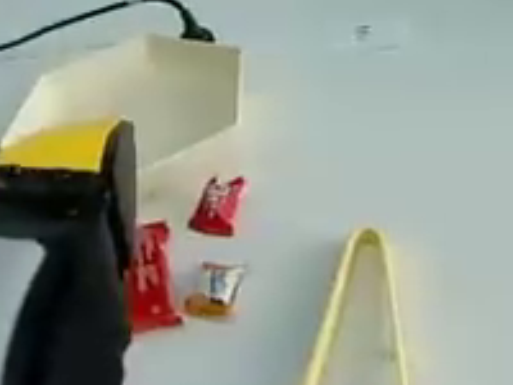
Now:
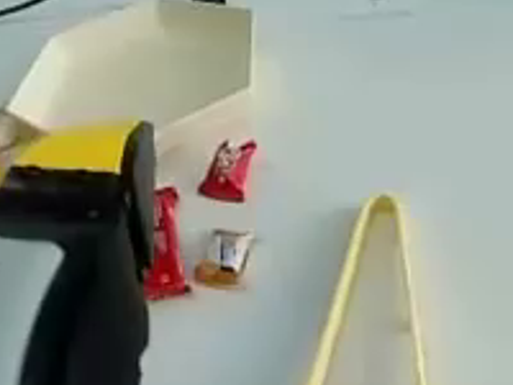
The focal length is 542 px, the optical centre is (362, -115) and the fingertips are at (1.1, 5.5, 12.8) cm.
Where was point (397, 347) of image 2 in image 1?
[382, 375]
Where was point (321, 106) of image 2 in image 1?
[309, 142]
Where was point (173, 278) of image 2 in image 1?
[164, 309]
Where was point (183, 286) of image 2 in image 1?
[174, 317]
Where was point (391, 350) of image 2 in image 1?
[376, 377]
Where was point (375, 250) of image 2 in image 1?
[362, 281]
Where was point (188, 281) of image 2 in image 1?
[179, 312]
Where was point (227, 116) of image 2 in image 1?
[215, 153]
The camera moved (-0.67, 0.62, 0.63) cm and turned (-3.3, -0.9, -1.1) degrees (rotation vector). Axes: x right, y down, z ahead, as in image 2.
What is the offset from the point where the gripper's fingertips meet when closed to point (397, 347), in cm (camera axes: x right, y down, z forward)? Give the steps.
Match in image 1: (382, 375)
Lens distortion: too large to triangulate
Estimated depth ≈ 17.3 cm
Right of the camera ≈ 1.5 cm
Down from the camera ≈ 20.4 cm
Offset = (right, down, depth) - fingertips = (1.5, 20.4, 17.3) - (1.1, 5.5, 12.8) = (0.4, 14.9, 4.5) cm
Between the fingers? no
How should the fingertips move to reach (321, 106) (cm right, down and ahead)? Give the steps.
Match in image 1: (309, 142)
Lens distortion: too large to triangulate
Estimated depth ≈ 35.7 cm
Right of the camera ≈ -2.8 cm
Down from the camera ≈ 15.5 cm
Offset = (right, down, depth) - fingertips = (-2.8, 15.5, 35.7) - (1.1, 5.5, 12.8) = (-3.9, 10.0, 22.9) cm
Between the fingers? no
